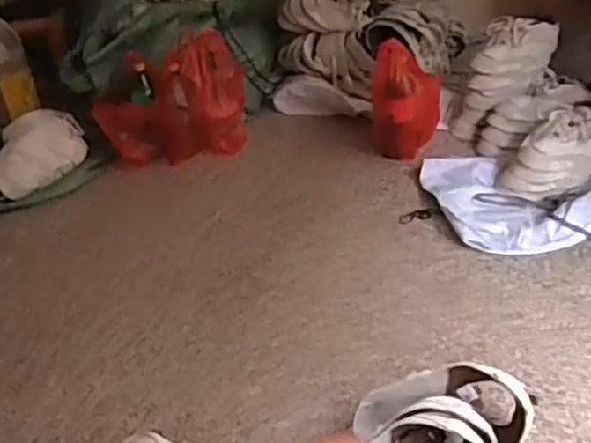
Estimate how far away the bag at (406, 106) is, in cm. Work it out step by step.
Endpoints: (398, 40), (392, 158)
True span ≈ 27.9 cm
Apparent span = √((398 − 392)² + (158 − 40)²) = 118 px
Focal length ≈ 680 px
Distance = focal length × true span / apparent span = 680 × 27.9 / 118 = 160.8 cm
